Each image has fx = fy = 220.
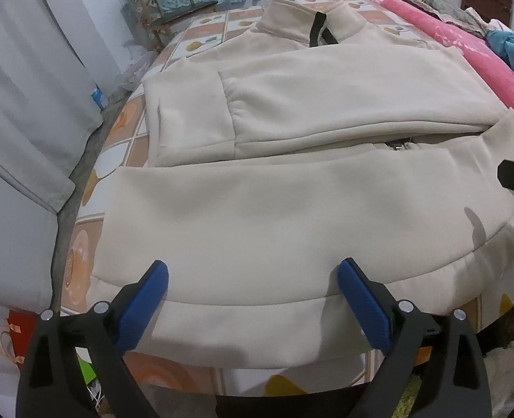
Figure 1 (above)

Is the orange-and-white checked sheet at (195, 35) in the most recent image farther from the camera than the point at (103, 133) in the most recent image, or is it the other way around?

point at (103, 133) in the most recent image

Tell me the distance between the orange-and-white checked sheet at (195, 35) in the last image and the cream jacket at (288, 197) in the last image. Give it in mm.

446

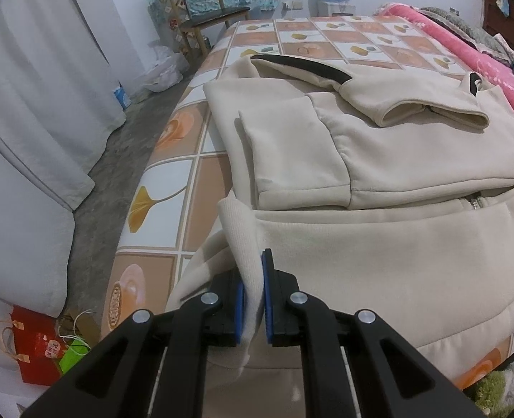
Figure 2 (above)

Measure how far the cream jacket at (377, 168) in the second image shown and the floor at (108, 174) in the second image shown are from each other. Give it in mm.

1239

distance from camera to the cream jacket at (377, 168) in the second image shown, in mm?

142

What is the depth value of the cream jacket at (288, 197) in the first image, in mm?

143

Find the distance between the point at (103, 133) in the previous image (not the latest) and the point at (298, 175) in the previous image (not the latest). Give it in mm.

1476

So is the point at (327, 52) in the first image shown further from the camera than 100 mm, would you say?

yes

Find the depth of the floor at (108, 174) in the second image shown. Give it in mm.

990

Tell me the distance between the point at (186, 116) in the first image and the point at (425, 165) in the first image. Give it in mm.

203

